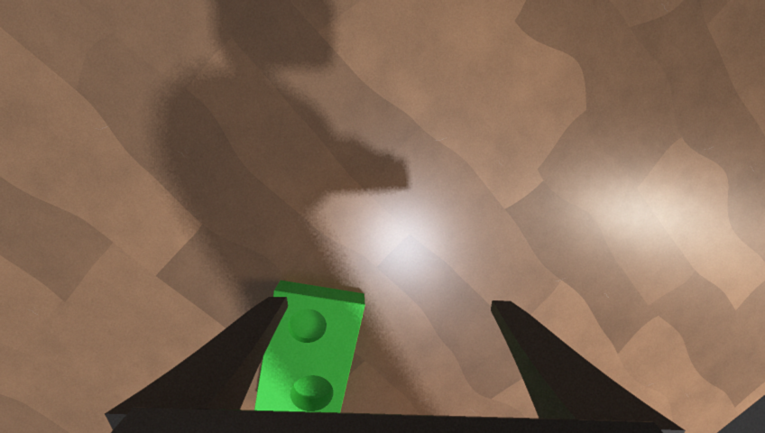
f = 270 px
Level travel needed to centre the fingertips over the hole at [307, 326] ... 7.9cm
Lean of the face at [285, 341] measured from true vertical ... 90 degrees
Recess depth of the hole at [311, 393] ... 1.2cm
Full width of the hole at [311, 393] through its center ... 3.2cm
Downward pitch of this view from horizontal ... 77 degrees
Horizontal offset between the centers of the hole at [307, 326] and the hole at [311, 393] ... 5.7cm
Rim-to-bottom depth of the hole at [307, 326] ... 0.5cm
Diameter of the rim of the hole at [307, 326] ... 2.7cm
